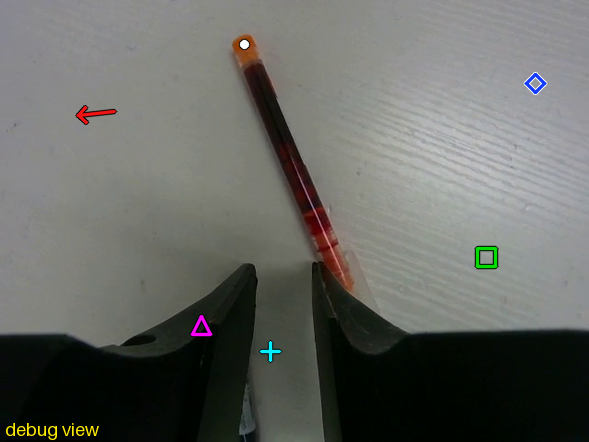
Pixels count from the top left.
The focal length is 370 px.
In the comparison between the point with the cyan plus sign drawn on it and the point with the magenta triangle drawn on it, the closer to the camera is the point with the magenta triangle drawn on it.
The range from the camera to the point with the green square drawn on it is 14.9 cm.
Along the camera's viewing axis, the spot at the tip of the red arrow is 15.8 cm out.
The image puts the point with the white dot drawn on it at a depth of 14.9 cm.
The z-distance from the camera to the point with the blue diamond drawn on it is 14.5 cm.
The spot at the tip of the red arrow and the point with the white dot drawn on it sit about 7.9 cm from each other.
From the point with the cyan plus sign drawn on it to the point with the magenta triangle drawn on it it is 8.0 cm.
